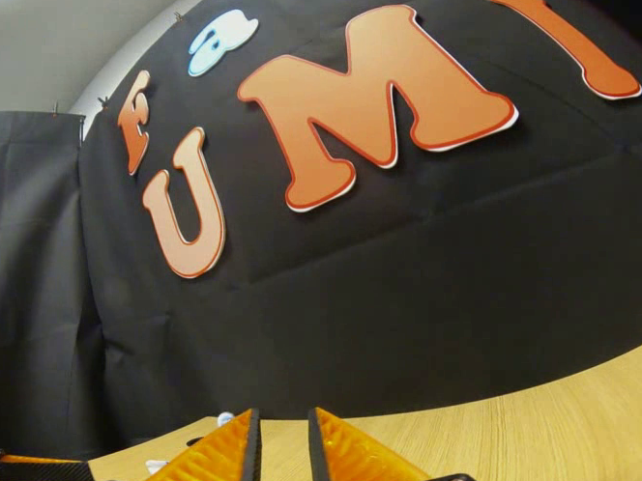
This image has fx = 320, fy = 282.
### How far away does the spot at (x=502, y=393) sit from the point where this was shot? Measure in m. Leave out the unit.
0.328

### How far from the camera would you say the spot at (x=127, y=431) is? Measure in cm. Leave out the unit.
60.2

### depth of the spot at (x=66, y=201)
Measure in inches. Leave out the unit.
32.0

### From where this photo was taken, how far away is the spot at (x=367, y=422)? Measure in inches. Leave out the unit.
15.7

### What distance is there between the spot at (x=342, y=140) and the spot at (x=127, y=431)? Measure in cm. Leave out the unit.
100.1

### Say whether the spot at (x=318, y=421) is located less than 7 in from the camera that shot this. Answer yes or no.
Yes.

